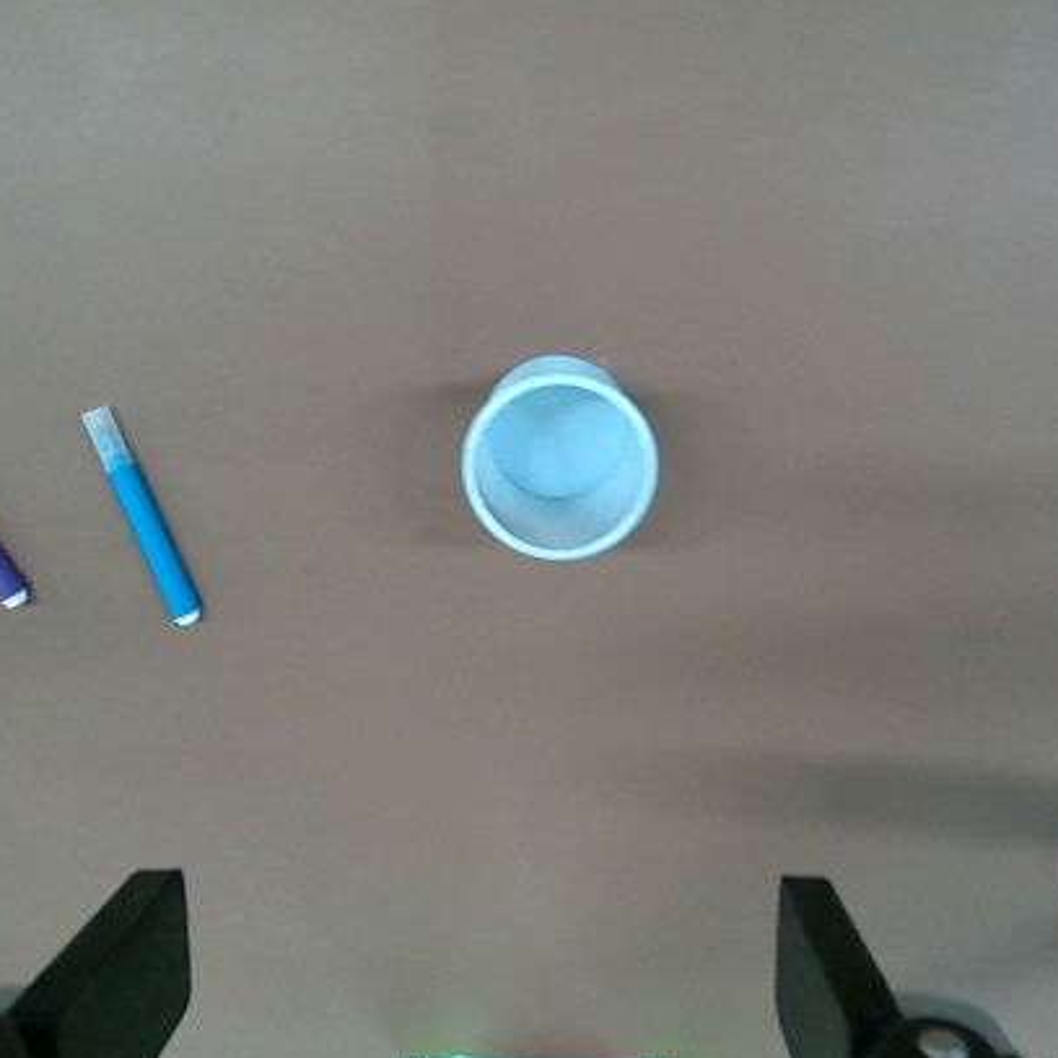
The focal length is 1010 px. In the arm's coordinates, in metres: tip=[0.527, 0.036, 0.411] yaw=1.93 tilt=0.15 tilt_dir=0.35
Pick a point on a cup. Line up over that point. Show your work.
Cup: pixel (558, 447)
Spot straight below the gripper: (534, 445)
Gap right in the picture ≈ 0.013 m
Gap up in the picture ≈ -0.002 m
Picture right, in the arm's axes = (cos(yaw), sin(yaw)) = (cos(1.93), sin(1.93)) = (-0.352, 0.936)
Picture up, in the arm's axes = (-sin(yaw), cos(yaw)) = (-0.936, -0.352)
Move = gap right · picture right + gap up · picture up = 0.013 · (-0.352, 0.936) + (-0.002) · (-0.936, -0.352) = (-0.003, 0.013) m
New position = tip + move = (0.527, 0.036) + (-0.003, 0.013) = (0.524, 0.049) m
Length of the move = √((-0.003)² + 0.013²) = 0.013 m
Already lined up (within 0.02 m)? 0.013 < 0.02, so yes
